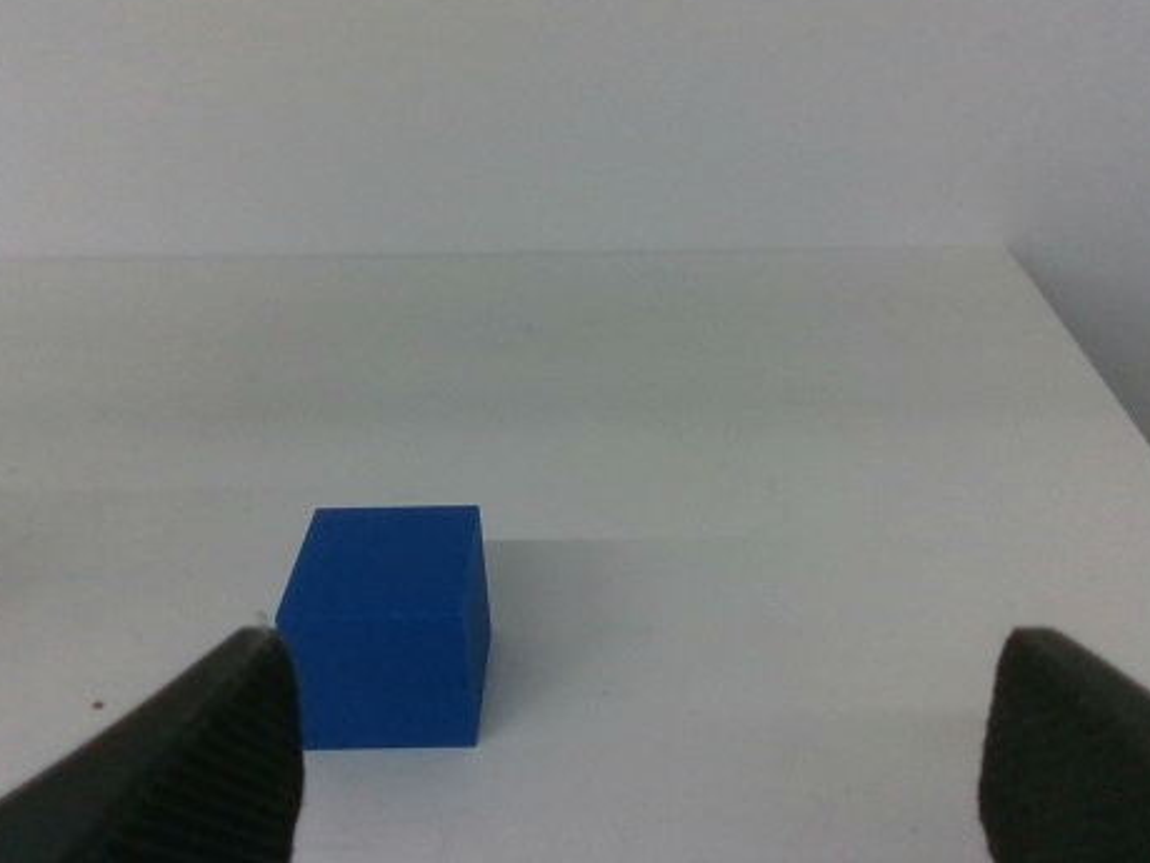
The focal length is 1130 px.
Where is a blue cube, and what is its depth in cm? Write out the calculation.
Position in the image: (386, 599)
Endpoints: (381, 507), (386, 747)
Apparent size = sqrt((386 - 381)^2 + (747 - 507)^2) = 240 px
Actual size: about 6.7 cm
Depth = focal length * actual size / apparent size = 1130 * 6.7 / 240 = 31.5 cm
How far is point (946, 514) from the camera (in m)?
0.41
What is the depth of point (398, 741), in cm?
31.4
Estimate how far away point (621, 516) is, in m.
0.41
